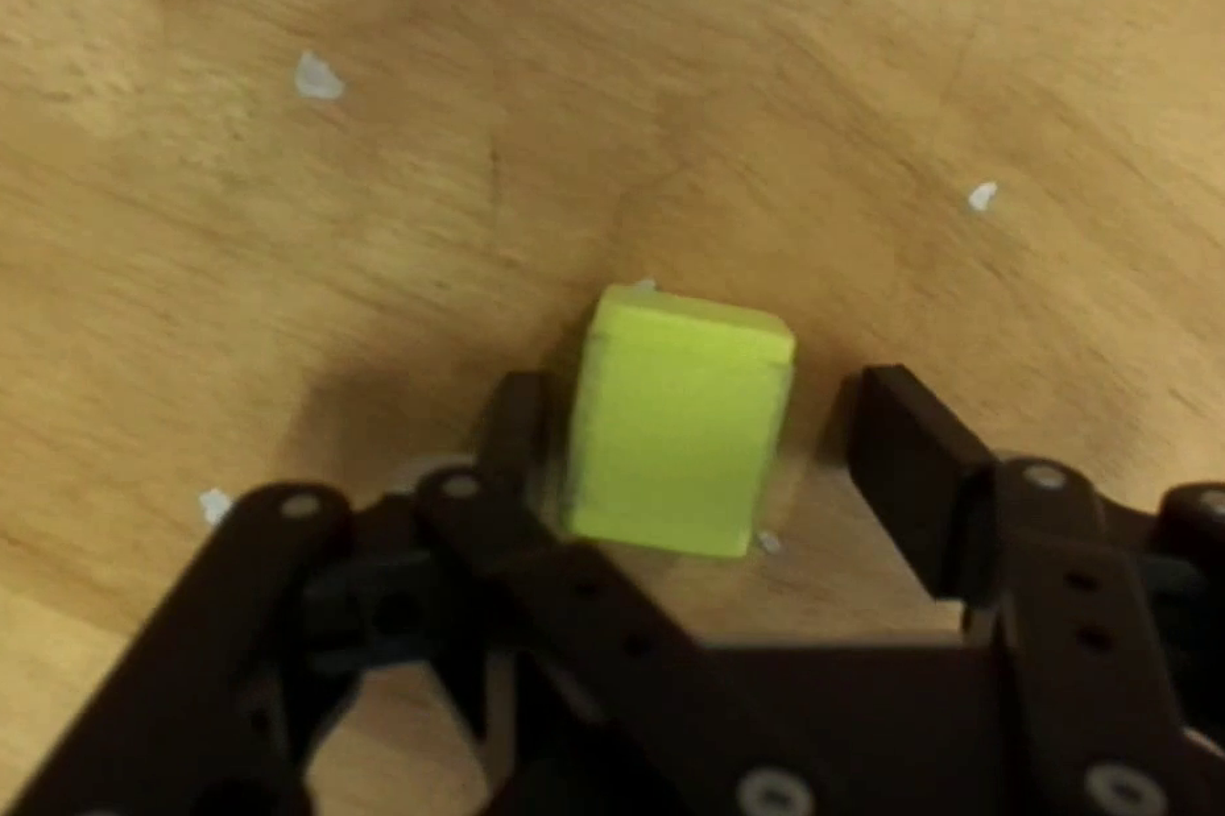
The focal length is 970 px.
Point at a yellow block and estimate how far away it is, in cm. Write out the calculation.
Position in the image: (682, 437)
Opposite edges: (569, 397), (774, 452)
Size in the image = sqrt((774 - 569)^2 + (452 - 397)^2) = 212 px
True size ≈ 3.4 cm
Distance = focal length * true size / size in the image = 970 * 3.4 / 212 = 15.6 cm
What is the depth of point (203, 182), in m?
0.163
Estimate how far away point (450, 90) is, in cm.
16.3
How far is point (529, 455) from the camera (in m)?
0.134
